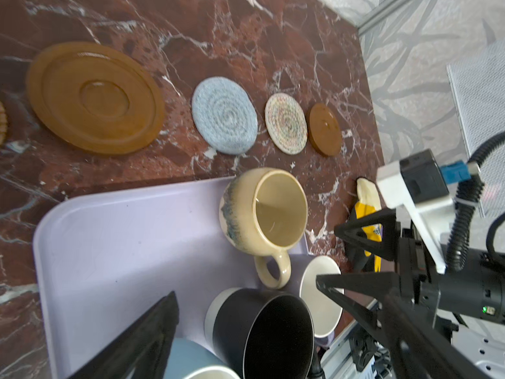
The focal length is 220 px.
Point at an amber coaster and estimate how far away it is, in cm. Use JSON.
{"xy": [95, 96], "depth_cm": 22.0}
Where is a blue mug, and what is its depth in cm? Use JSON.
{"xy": [192, 363], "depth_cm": 16.1}
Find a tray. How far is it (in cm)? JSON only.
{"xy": [123, 246], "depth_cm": 21.9}
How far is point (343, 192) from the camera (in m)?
0.50
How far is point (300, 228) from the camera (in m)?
0.27
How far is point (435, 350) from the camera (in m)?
0.06
